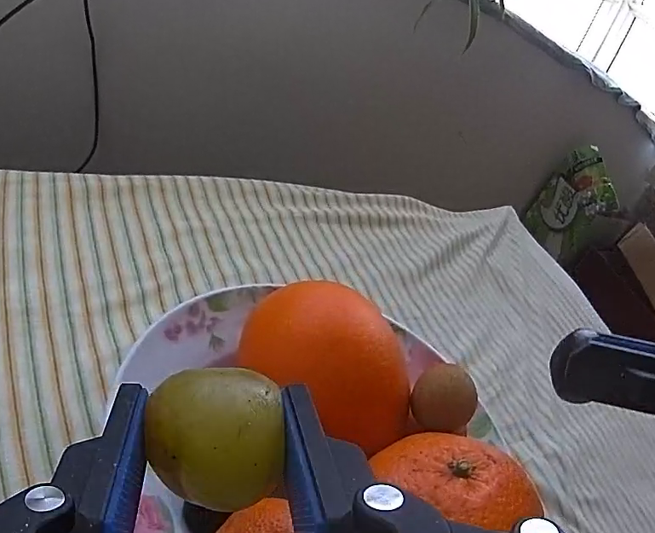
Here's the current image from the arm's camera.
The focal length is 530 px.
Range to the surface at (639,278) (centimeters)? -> 78.2 cm
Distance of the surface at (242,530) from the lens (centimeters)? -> 12.7 cm
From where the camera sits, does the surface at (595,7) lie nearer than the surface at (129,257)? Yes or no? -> no
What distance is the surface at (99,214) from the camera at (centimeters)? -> 26.9 cm
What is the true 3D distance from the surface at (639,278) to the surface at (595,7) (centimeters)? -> 146.0 cm
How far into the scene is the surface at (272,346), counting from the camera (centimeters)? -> 18.3 cm
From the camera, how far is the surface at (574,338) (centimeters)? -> 17.0 cm
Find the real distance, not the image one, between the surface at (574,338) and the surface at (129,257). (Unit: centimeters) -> 21.1 cm
